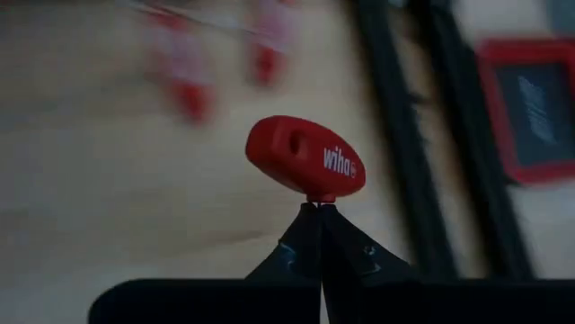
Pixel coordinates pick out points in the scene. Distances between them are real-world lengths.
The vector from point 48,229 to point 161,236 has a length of 6 centimetres.
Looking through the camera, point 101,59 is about 17 centimetres away.
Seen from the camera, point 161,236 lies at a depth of 17 centimetres.
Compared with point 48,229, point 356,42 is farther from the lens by 5 centimetres.
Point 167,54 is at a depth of 18 centimetres.
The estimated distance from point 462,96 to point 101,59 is 23 centimetres.
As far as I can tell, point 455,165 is 19 centimetres from the camera.
